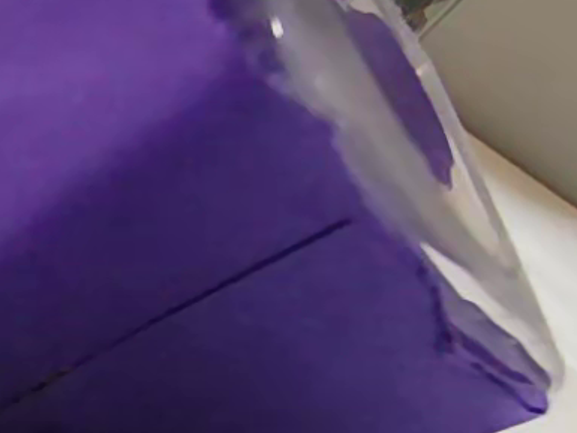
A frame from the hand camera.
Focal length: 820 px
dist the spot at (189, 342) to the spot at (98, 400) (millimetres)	12
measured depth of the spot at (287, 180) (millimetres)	69
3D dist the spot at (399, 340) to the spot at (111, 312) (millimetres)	27
